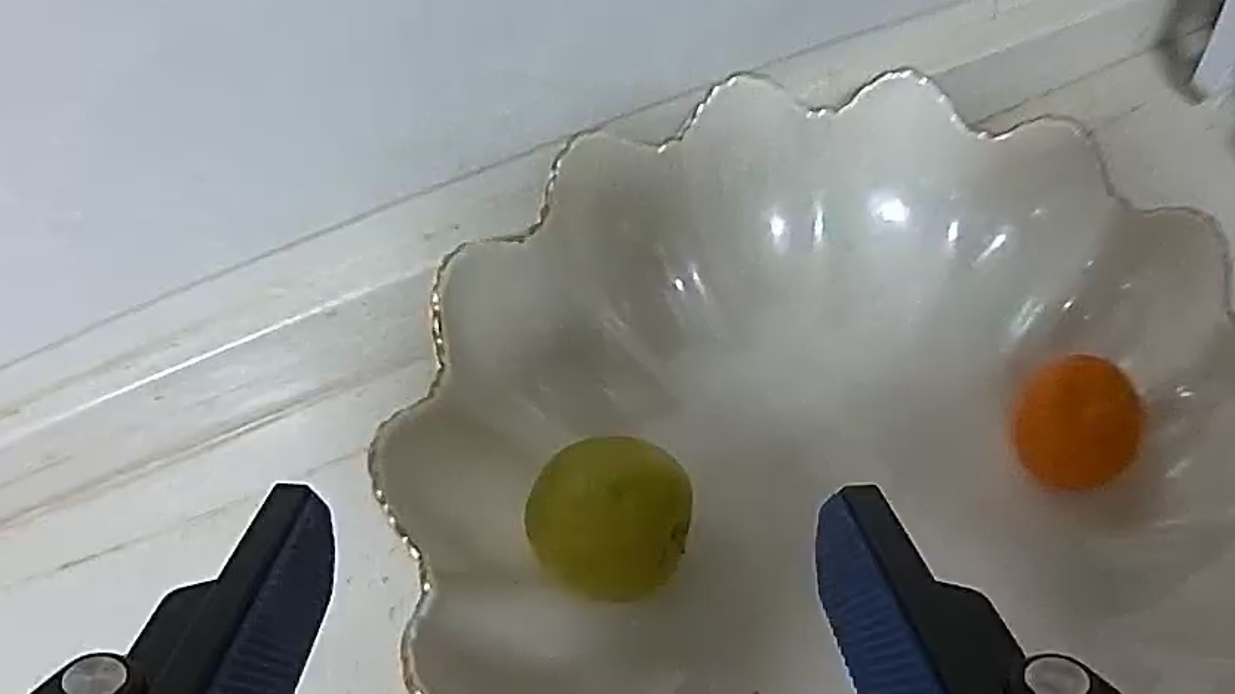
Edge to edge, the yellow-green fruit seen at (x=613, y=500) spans 4.6 cm.
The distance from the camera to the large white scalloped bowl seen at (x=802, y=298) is 32.3 cm.
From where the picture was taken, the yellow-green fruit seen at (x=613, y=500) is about 24.2 cm away.
